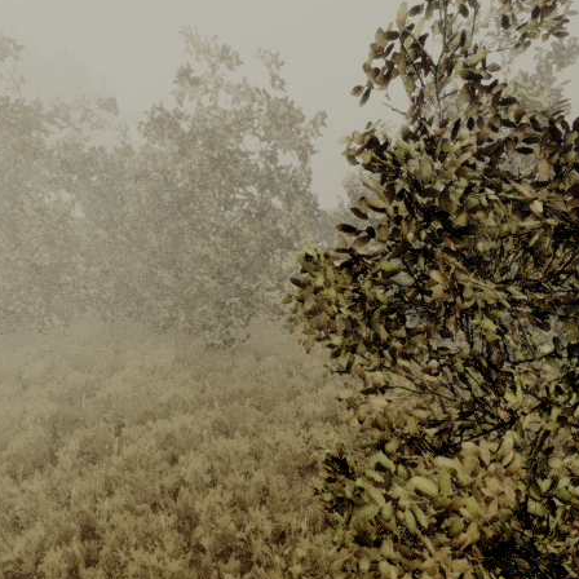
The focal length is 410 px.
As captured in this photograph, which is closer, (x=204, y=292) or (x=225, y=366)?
(x=225, y=366)

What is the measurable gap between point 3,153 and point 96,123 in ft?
7.80

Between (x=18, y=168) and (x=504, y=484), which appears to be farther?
(x=18, y=168)

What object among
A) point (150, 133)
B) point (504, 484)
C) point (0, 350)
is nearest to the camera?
point (504, 484)

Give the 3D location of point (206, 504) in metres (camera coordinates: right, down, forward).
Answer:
(-1.01, 2.61, 5.03)

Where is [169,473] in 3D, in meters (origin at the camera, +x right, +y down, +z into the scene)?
(-1.65, 2.53, 5.69)

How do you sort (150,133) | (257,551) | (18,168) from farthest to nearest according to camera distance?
(18,168) → (150,133) → (257,551)

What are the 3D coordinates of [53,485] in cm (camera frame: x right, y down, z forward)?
(-339, 281, 592)

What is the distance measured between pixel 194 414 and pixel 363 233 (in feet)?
15.8

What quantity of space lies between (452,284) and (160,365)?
8918 mm

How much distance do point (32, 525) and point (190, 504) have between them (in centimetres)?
201

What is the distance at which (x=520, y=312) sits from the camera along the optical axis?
2340mm

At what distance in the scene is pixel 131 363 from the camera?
9.68 metres

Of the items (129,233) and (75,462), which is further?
(129,233)

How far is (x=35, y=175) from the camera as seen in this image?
1031 cm

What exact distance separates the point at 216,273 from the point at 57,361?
4996mm

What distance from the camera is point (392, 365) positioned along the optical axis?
6.27ft

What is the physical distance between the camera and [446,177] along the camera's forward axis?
5.14 feet

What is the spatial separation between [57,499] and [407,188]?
6.06m

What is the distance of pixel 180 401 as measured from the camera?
310 inches

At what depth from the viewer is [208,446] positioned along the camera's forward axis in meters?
6.42

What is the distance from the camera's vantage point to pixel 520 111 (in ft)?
6.07

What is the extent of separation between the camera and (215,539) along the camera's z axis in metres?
4.93
